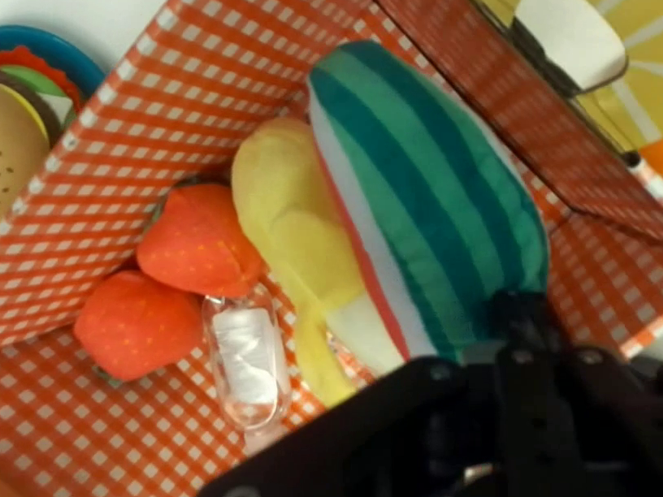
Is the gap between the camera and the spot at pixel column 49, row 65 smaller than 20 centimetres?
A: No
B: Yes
A
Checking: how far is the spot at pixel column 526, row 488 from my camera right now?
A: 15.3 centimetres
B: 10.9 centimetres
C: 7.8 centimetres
C
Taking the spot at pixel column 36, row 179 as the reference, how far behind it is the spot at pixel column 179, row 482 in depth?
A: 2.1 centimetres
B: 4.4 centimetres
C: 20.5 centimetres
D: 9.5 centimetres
D
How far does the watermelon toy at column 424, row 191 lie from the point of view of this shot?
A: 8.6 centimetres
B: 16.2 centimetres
B
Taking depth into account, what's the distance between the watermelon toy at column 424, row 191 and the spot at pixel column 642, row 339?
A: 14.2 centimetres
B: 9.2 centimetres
B
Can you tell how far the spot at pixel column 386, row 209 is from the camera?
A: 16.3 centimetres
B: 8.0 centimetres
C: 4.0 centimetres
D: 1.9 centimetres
A
